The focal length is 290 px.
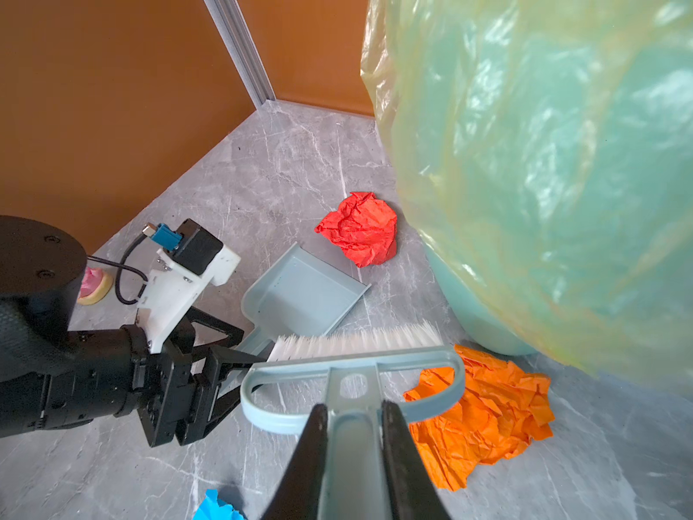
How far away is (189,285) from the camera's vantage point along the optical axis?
22.7 cm

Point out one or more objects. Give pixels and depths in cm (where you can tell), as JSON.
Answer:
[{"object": "orange scrap", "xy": [480, 423], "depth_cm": 23.9}, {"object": "pale blue brush", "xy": [354, 355]}]

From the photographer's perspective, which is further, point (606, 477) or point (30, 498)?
point (30, 498)

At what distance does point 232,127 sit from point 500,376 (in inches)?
27.90

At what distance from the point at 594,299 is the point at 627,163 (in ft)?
0.090

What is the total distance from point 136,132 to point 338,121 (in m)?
0.374

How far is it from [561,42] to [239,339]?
1.121 ft

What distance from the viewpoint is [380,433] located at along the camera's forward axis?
0.253 feet

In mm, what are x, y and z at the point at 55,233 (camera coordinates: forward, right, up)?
(183, -178, 15)

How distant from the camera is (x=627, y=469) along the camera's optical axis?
0.711ft

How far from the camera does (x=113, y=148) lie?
526 millimetres

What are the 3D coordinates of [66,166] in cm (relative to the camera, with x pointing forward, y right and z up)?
(48.7, -45.8, 14.4)

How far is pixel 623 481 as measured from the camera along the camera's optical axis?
21.4 cm

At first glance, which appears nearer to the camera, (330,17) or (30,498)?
(30,498)

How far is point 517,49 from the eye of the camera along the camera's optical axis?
6.8 centimetres

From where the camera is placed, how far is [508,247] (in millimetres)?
80

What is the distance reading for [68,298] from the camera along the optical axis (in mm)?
166

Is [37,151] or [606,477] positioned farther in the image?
[37,151]
